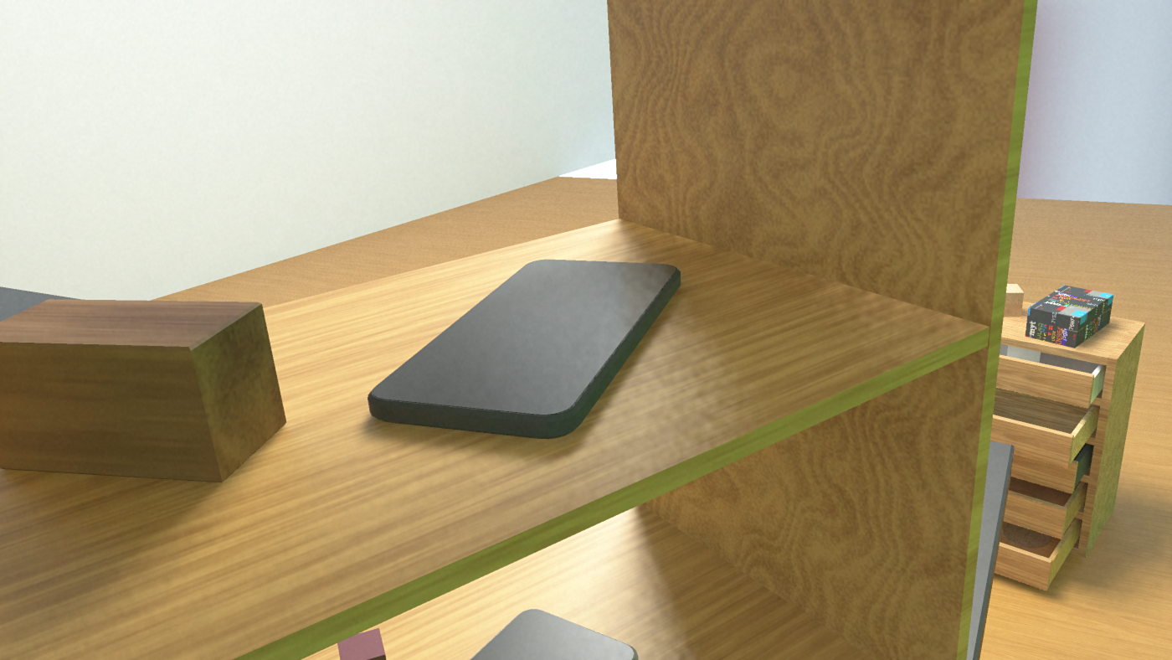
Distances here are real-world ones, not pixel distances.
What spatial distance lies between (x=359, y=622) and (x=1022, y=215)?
14.216 feet

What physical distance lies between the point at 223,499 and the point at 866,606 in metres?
0.304

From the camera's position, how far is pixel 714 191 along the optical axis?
448 millimetres

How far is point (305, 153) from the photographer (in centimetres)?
413.7

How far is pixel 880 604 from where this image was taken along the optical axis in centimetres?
42.9

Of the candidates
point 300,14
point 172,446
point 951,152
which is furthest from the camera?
point 300,14

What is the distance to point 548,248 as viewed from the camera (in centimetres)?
47.5

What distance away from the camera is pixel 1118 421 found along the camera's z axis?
180.5 cm

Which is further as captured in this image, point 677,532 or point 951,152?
point 677,532

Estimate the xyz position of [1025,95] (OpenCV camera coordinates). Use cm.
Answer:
(15.0, -8.0, 31.5)

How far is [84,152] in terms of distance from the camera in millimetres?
3446

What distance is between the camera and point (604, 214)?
4522 millimetres

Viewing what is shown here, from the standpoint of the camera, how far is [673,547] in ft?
1.762

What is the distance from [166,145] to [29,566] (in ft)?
12.577

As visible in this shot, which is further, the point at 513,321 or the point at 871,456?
the point at 871,456

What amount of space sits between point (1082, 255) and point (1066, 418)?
1993 millimetres

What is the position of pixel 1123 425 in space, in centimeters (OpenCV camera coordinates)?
(107.2, 19.0, 184.8)
